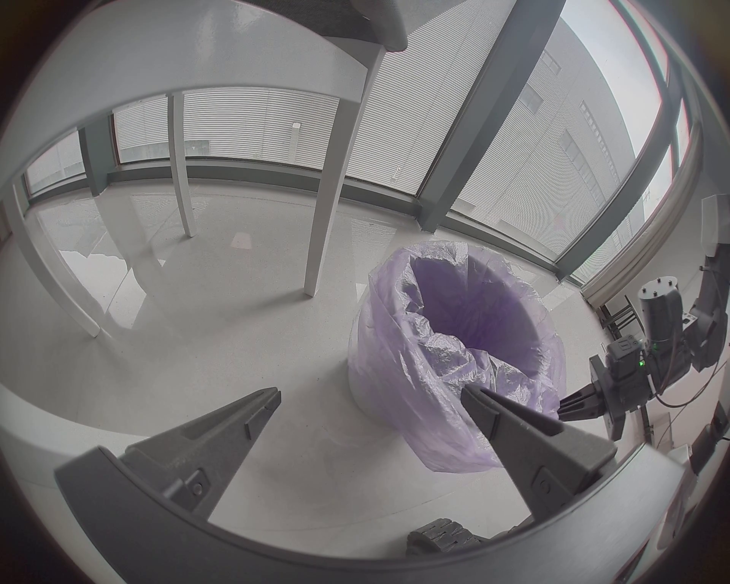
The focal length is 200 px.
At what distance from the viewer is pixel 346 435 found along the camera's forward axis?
0.906 feet

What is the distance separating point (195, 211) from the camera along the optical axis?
1.462 ft

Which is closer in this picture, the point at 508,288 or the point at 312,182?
the point at 508,288

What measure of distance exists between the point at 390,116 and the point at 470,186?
477 mm

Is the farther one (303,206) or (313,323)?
(303,206)

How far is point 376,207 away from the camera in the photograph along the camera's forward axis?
767mm

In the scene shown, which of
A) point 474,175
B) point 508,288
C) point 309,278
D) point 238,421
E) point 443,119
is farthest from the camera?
point 474,175

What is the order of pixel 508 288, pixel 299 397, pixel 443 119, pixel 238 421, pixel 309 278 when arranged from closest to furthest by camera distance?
pixel 238 421
pixel 508 288
pixel 299 397
pixel 309 278
pixel 443 119

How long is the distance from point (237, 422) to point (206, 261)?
1.541 feet

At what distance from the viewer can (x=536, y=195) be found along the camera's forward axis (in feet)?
2.561

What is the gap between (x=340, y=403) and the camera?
0.307 metres

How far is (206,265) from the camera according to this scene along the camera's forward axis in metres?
0.369

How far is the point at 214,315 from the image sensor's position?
317mm

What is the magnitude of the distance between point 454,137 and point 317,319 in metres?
0.751

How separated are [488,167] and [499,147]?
3.88 inches

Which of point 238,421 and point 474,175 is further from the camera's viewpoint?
point 474,175

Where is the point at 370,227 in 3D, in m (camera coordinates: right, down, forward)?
(0.010, -0.225, 0.660)

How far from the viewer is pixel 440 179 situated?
640mm

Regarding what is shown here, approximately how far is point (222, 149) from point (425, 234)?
877mm

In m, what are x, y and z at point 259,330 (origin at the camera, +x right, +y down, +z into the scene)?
(-0.201, 0.072, 0.336)

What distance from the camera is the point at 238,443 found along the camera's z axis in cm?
5.5

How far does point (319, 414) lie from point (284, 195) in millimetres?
671

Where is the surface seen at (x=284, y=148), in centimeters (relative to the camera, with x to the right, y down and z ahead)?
(-30.9, -53.7, 59.7)
